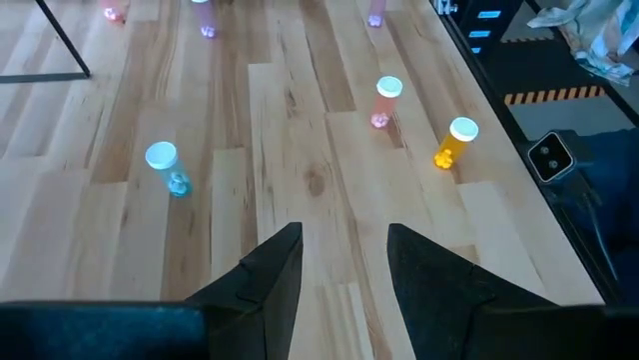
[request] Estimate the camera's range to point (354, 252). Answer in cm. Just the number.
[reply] 31.6
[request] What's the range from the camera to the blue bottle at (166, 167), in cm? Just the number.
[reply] 28.6
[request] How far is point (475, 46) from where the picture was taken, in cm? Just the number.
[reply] 72.1
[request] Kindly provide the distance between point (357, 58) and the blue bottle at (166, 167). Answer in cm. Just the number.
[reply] 31.0
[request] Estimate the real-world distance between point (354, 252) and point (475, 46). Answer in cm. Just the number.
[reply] 63.4
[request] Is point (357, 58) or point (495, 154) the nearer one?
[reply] point (495, 154)
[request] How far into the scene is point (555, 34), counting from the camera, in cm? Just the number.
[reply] 202.4
